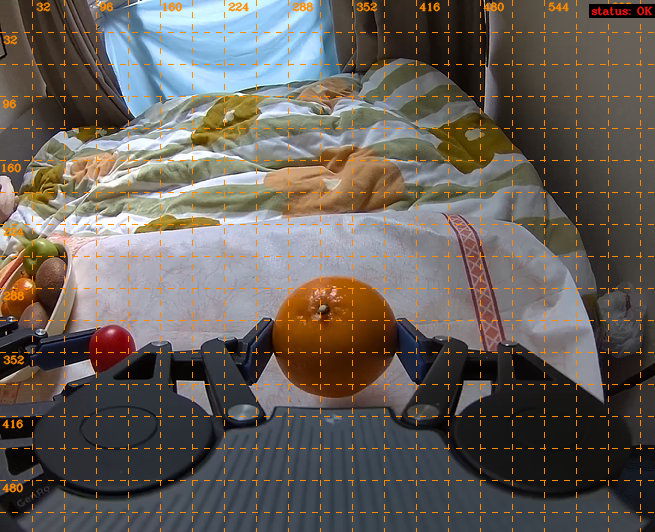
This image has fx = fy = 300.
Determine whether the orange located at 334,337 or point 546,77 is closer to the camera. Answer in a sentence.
It looks like the orange located at 334,337 is nearer.
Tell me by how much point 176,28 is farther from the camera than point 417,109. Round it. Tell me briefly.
About 9 inches further away.
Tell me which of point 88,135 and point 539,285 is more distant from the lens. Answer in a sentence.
I think point 88,135.
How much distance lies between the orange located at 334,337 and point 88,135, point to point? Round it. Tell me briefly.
approx 64 inches
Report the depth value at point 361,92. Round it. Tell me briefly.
Around 37 inches.
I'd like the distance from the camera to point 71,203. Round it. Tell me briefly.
30 inches from the camera.
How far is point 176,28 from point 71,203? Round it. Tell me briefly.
~37 inches
